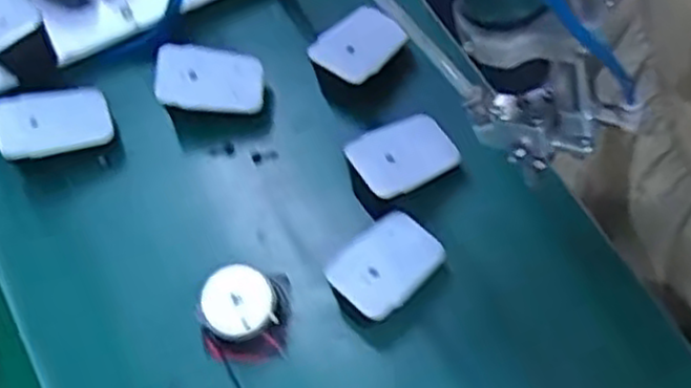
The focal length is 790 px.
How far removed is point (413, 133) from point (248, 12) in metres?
0.172

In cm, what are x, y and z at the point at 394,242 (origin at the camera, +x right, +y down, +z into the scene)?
(3.0, 3.0, 48.2)

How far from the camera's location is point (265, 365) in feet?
1.590

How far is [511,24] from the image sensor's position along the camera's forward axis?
28.6 cm

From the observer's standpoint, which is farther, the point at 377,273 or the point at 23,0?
the point at 23,0

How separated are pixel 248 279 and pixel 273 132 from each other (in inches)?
4.84

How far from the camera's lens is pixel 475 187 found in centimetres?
50.9

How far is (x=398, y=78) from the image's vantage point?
1.754 feet

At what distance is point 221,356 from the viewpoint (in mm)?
485

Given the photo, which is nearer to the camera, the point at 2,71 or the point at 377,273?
the point at 377,273

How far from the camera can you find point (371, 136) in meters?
0.501

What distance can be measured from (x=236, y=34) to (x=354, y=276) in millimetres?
217

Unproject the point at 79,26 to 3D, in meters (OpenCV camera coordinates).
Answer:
(-0.190, -0.120, 0.566)

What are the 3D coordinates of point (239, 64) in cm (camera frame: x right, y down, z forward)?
(-7.3, -9.0, 54.6)

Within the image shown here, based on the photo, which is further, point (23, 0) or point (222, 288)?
point (23, 0)

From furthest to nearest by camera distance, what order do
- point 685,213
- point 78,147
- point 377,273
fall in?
point 78,147, point 377,273, point 685,213

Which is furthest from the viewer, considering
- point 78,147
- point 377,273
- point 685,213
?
point 78,147

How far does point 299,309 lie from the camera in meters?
0.498

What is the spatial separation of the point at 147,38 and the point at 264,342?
238 mm

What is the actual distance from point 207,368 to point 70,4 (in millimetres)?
280

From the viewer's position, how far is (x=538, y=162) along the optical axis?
1.188ft

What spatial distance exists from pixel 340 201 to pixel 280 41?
13.4cm

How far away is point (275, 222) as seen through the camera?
52.5cm
